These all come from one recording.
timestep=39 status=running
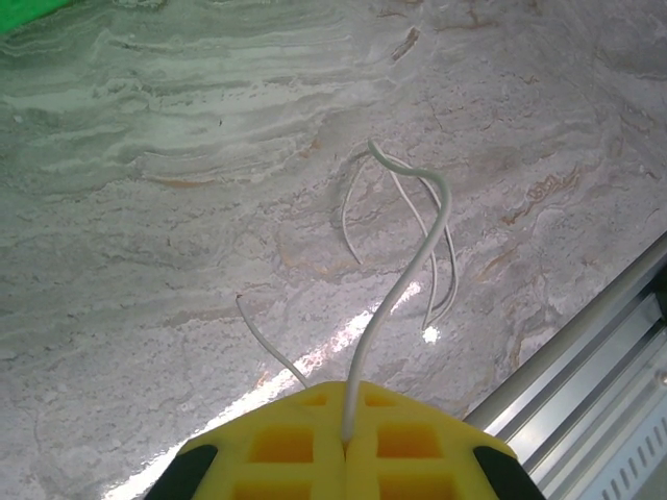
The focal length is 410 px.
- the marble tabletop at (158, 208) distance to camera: 17 centimetres
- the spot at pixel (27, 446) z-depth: 15 centimetres
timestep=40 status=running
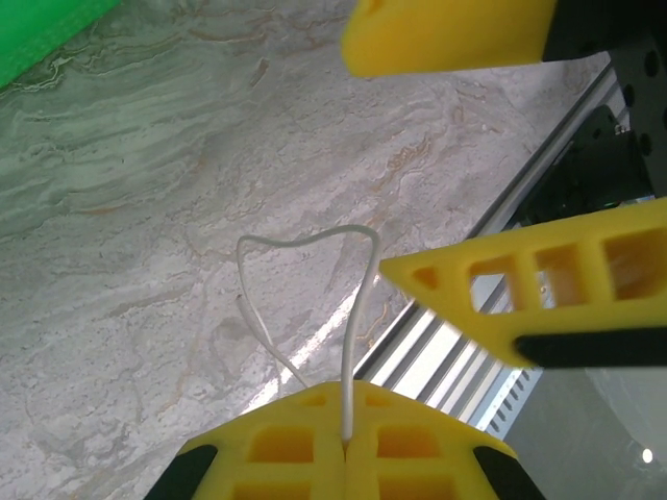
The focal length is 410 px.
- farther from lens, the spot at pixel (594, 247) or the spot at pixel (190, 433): the spot at pixel (190, 433)
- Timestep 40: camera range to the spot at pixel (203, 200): 25 centimetres
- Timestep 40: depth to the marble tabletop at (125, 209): 23 centimetres
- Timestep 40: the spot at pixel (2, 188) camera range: 21 centimetres
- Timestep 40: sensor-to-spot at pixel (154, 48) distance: 25 centimetres
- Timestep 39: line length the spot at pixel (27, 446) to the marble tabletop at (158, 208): 10 centimetres
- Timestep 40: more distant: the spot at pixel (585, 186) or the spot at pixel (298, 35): the spot at pixel (585, 186)
